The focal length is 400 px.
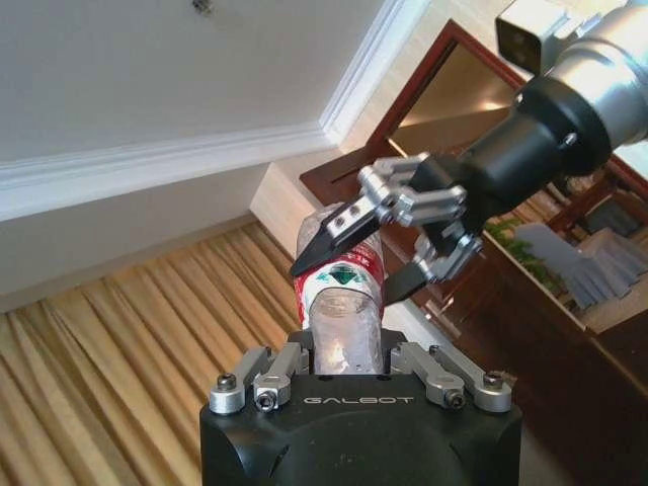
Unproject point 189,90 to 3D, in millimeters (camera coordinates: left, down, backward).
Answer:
(651, -753, -1900)

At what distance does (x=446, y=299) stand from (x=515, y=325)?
1.491 feet

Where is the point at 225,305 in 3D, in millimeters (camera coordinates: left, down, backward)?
(674, 385, -2675)

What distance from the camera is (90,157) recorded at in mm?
1787

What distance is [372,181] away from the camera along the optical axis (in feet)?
0.69

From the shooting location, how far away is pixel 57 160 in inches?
66.16

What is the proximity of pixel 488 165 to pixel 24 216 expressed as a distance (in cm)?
179.7

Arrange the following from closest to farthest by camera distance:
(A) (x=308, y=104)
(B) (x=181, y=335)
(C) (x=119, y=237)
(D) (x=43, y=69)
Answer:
(D) (x=43, y=69), (C) (x=119, y=237), (B) (x=181, y=335), (A) (x=308, y=104)

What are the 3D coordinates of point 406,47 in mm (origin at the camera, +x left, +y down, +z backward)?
(-524, -1304, -2576)

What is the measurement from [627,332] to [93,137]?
196.2 cm

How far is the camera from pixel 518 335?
7.294 feet

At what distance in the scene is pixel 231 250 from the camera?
301.0 centimetres

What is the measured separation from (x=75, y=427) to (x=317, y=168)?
1814mm

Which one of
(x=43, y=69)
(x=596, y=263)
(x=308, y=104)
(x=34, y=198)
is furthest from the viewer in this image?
(x=596, y=263)

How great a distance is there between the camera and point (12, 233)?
1555mm

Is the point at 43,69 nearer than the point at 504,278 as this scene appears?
Yes

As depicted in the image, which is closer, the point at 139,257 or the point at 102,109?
the point at 102,109

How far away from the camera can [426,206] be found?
211mm

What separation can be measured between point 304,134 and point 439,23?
1110 millimetres

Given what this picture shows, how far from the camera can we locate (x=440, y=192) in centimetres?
21.6

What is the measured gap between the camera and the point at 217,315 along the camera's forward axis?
2601mm

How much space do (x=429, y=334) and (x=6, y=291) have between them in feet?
6.83
